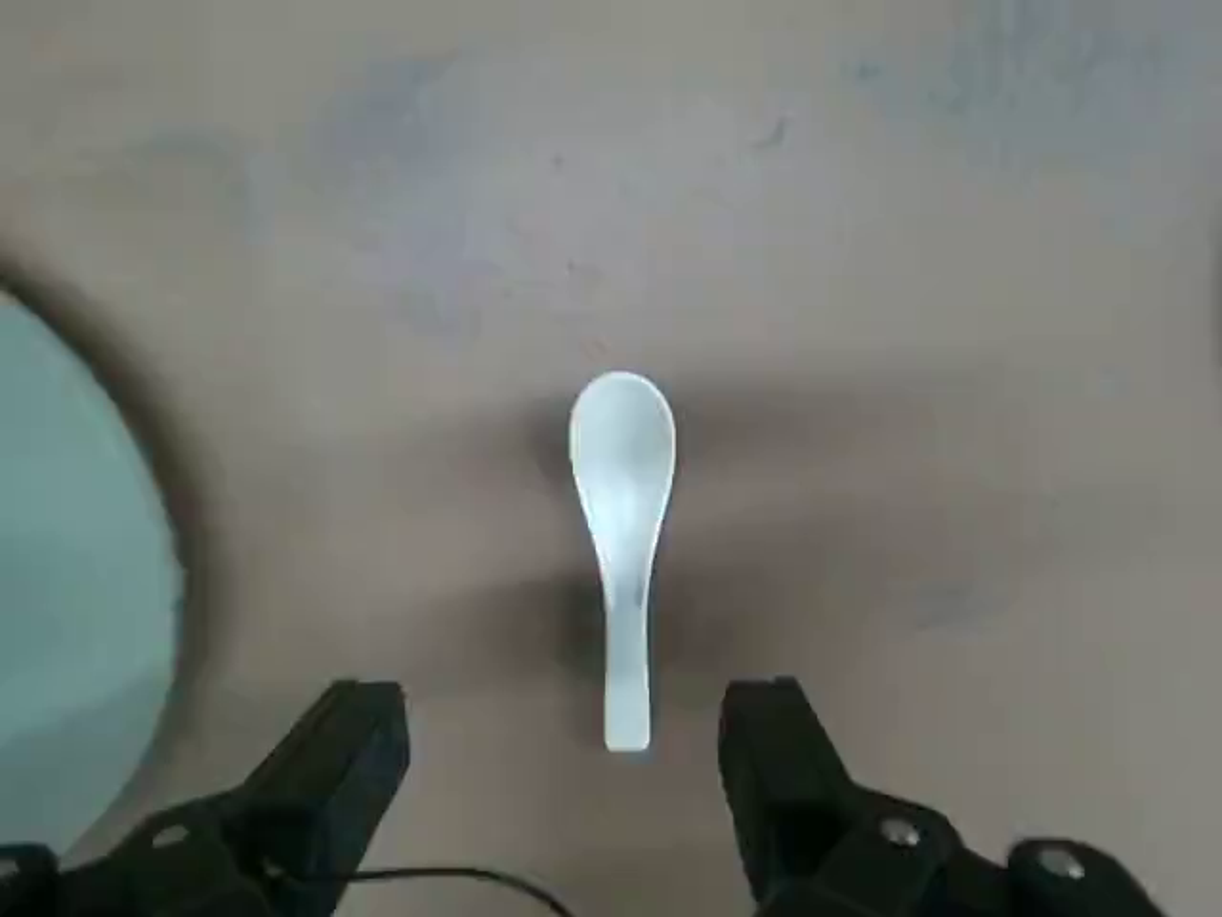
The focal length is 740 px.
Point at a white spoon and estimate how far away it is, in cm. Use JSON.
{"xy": [621, 425], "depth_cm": 25.5}
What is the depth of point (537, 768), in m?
0.29
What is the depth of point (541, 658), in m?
0.28
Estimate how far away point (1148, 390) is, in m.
0.26
